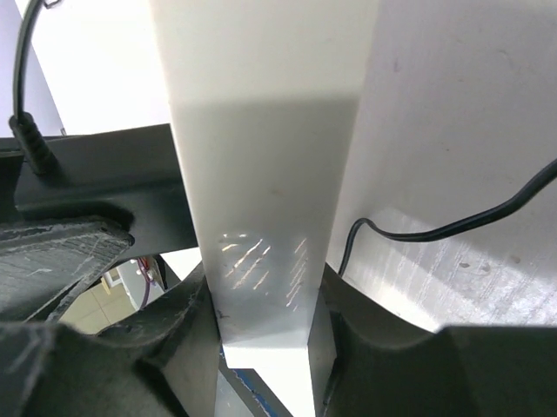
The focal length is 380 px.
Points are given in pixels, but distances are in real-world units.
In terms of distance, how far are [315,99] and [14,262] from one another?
0.086 metres

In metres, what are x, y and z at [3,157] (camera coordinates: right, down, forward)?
(-0.085, -0.016, 0.113)

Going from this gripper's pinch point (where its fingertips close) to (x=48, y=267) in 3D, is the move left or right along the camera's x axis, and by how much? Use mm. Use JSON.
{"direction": "left", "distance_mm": 57}

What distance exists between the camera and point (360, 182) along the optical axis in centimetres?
14.4

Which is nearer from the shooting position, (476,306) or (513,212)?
(513,212)

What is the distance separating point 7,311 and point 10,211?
33 millimetres

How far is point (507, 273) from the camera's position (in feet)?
0.367

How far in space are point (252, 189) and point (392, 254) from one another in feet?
0.292

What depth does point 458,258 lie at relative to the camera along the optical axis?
12.3 cm

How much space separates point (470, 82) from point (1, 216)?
0.147 metres

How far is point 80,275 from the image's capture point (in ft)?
0.345

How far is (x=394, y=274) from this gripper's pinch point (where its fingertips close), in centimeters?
5.1

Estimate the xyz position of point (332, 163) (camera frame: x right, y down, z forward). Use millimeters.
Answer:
(10, -8, 71)

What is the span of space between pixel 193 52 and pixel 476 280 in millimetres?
111

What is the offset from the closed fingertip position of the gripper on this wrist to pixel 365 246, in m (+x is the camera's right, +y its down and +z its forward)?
(0.041, -0.003, 0.008)

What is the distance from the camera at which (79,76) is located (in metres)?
0.412

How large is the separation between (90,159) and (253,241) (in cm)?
5.4

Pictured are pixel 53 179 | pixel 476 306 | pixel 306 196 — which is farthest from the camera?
pixel 476 306

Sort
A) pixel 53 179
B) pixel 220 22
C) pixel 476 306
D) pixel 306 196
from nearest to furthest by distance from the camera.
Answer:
pixel 220 22 < pixel 306 196 < pixel 53 179 < pixel 476 306

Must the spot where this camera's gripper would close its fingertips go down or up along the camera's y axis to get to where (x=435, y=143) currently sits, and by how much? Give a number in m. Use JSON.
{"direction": "up", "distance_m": 0.038}

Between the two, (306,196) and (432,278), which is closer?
(306,196)

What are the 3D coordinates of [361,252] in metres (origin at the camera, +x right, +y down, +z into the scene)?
(0.035, 0.019, 0.160)

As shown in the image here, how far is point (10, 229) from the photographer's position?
9.3 cm

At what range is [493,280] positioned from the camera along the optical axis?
116 mm

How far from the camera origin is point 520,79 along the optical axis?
3.50 inches

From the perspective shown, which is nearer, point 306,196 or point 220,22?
point 220,22

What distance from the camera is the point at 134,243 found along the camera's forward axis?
111 millimetres
